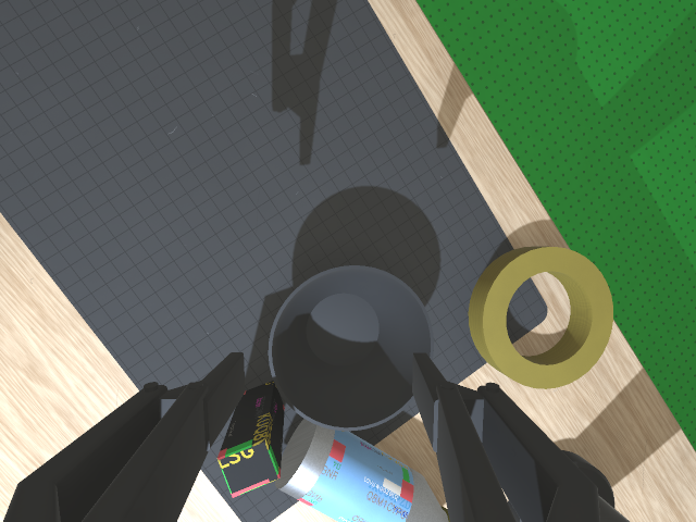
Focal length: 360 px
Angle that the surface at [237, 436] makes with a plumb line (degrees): 0
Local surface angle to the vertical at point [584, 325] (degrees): 1
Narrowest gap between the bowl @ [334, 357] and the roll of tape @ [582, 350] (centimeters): 6.1
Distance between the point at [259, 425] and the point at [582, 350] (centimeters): 25.8
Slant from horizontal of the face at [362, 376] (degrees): 60
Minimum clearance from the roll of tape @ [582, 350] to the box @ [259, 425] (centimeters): 16.4
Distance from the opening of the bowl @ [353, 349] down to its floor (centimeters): 5.3
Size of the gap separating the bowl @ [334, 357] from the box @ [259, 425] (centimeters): 1.3
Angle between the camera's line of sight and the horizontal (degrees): 81
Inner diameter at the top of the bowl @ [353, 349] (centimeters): 10.4
